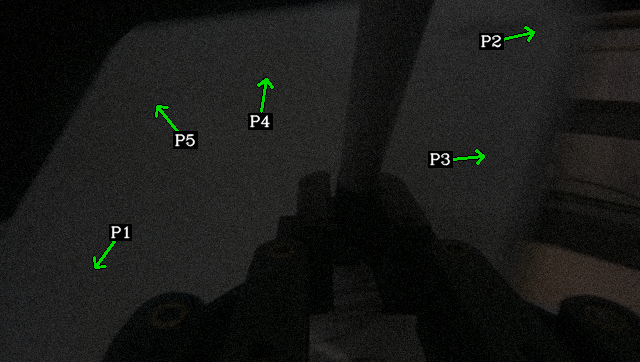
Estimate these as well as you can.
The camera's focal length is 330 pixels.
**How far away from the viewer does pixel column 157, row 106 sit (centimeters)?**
23.7 centimeters.

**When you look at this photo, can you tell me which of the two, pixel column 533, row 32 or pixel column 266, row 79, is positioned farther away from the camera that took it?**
Pixel column 266, row 79.

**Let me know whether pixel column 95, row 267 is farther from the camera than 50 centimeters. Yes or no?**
No.

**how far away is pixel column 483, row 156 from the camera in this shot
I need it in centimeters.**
10.7 centimeters.

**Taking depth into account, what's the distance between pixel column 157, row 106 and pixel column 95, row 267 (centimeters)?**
11.5 centimeters.

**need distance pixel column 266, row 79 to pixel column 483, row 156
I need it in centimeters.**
12.2 centimeters.

